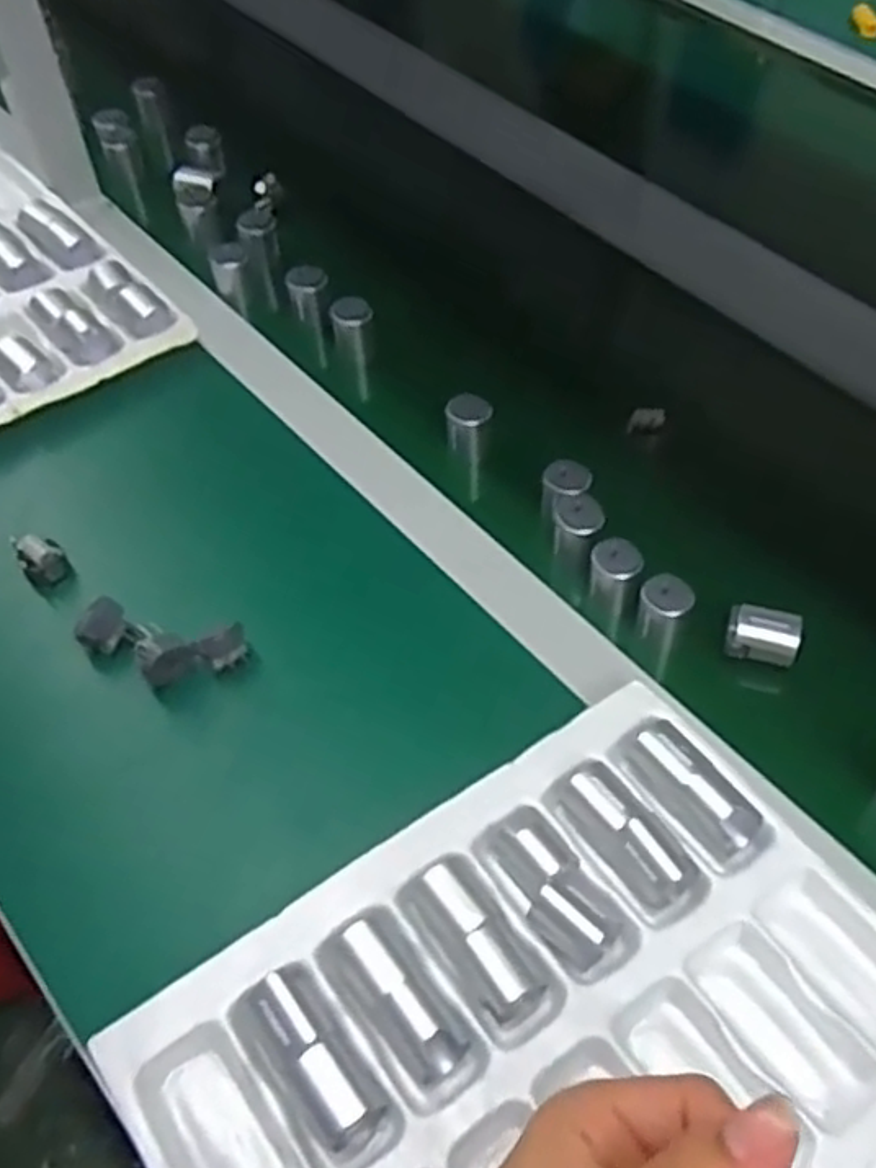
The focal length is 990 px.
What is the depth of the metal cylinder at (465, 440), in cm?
68.3
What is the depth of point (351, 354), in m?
0.729
